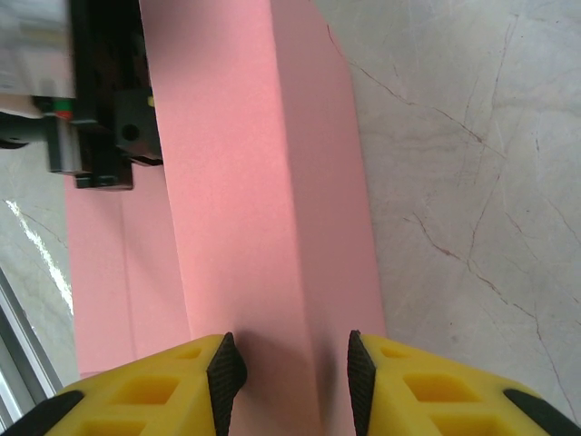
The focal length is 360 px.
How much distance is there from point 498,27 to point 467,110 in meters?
0.040

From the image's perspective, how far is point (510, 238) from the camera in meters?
0.159

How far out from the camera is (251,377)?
0.328 feet

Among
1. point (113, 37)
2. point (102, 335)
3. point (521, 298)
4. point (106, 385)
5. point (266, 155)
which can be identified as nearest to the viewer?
point (106, 385)

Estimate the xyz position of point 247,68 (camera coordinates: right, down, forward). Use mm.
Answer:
(-11, -43, 102)

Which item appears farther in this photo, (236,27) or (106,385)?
(236,27)

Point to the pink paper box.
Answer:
(236,182)

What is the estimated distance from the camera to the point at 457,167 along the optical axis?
16.6 cm

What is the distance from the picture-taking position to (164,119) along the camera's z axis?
0.109m

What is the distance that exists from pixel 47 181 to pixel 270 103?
0.205 m

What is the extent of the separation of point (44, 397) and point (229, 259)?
22.1cm

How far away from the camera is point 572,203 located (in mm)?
152

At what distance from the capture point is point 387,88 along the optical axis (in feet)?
0.577

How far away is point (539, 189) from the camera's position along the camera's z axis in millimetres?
156

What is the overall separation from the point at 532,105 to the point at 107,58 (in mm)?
178

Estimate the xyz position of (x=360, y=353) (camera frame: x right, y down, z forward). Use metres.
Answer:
(0.017, 0.030, 0.079)

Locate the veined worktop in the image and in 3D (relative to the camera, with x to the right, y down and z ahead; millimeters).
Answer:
(471, 182), at (86, -17, 164)

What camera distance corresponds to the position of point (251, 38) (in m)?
0.102

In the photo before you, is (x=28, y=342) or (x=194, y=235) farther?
(x=28, y=342)
